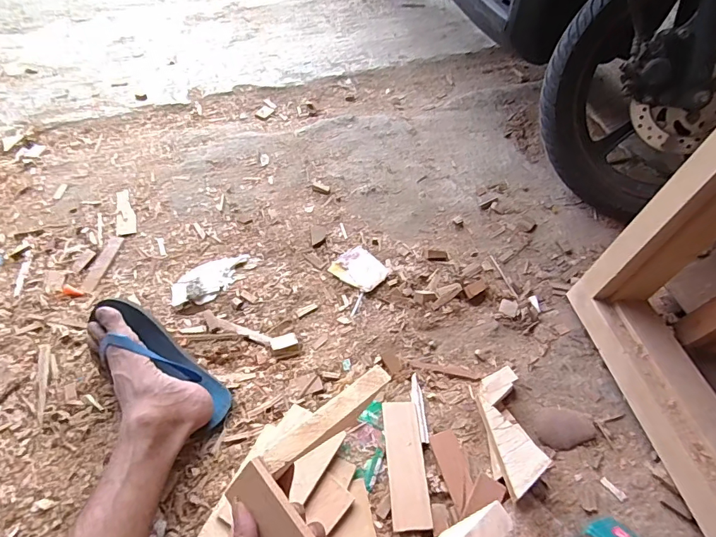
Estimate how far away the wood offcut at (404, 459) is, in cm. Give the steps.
Edge pixels: (398, 402), (413, 530)
Actual size ≈ 17.4 cm
Apparent size = √((413 - 398)² + (530 - 402)²) = 129 px
Focal length ≈ 440 px
Depth = focal length · actual size / apparent size = 440 · 17.4 / 129 = 59.3 cm
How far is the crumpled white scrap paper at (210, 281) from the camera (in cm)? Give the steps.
Edge pixels: (171, 290), (249, 259)
Actual size ≈ 15.1 cm
Apparent size = √((249 - 171)² + (290 - 259)²) = 84 px
Depth = focal length · actual size / apparent size = 440 · 15.1 / 84 = 79.1 cm
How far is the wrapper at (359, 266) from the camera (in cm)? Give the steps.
Edge pixels: (340, 255), (379, 284)
Actual size ≈ 8.9 cm
Apparent size = √((379 - 340)² + (284 - 255)²) = 49 px
Depth = focal length · actual size / apparent size = 440 · 8.9 / 49 = 79.9 cm
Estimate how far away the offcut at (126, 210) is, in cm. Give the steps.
Edge pixels: (126, 189), (126, 235)
Actual size ≈ 9.1 cm
Apparent size = 235 - 189 = 46 px
Depth = focal length · actual size / apparent size = 440 · 9.1 / 46 = 87.0 cm
